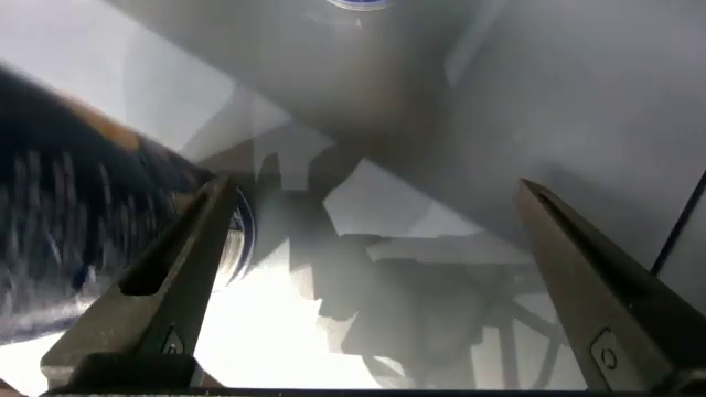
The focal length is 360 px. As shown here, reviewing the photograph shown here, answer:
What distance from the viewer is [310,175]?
19.9 centimetres

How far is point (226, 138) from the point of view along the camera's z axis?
207mm

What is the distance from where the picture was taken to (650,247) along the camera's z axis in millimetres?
180

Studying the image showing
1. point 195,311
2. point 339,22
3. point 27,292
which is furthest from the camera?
point 339,22

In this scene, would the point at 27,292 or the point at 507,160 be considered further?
the point at 507,160

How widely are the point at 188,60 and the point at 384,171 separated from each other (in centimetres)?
13.8

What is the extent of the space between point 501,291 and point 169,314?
0.504 feet

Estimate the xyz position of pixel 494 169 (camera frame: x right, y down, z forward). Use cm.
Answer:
(7.4, -1.3, 19.4)

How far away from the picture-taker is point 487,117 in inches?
7.88

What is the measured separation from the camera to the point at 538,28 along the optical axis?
0.210 m

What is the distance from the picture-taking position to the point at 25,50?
232 millimetres

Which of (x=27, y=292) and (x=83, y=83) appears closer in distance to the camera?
(x=27, y=292)

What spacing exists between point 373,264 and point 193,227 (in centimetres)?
10.8

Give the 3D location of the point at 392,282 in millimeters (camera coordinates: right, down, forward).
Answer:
(19, 45, 184)

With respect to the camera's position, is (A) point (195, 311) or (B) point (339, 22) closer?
(A) point (195, 311)

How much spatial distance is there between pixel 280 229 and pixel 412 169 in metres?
0.077

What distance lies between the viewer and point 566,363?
0.170 meters

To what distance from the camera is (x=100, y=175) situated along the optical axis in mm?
86

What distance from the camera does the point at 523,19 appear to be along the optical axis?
8.33 inches

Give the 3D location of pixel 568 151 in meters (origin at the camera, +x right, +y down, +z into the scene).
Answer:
(0.113, -0.023, 0.193)

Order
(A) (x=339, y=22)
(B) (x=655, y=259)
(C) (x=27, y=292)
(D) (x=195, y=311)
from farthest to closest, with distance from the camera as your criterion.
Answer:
1. (A) (x=339, y=22)
2. (B) (x=655, y=259)
3. (D) (x=195, y=311)
4. (C) (x=27, y=292)

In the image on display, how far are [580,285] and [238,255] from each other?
5.75 inches

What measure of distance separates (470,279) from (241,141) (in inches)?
5.67
